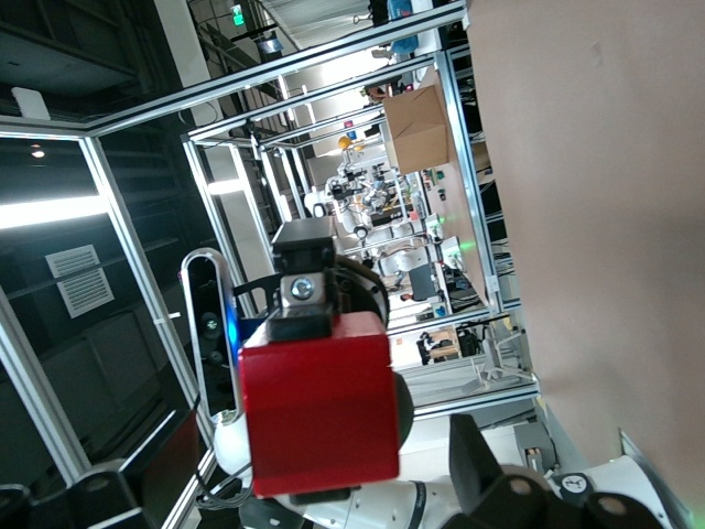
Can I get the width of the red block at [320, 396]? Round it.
~2 in.
